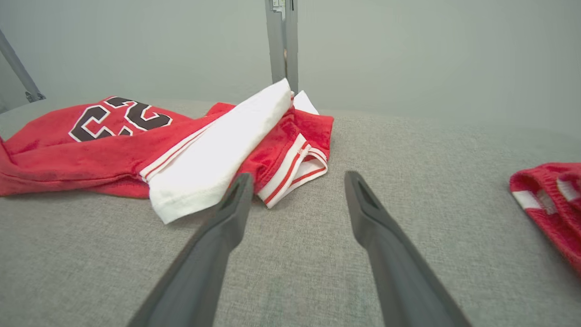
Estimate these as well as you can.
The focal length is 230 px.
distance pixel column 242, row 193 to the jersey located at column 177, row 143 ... 14.6 cm
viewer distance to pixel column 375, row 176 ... 22.6 cm
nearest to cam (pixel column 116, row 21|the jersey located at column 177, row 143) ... the jersey located at column 177, row 143
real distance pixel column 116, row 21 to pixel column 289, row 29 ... 51.0 cm
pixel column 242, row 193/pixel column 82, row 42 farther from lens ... pixel column 82, row 42
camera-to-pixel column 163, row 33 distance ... 63.4 cm
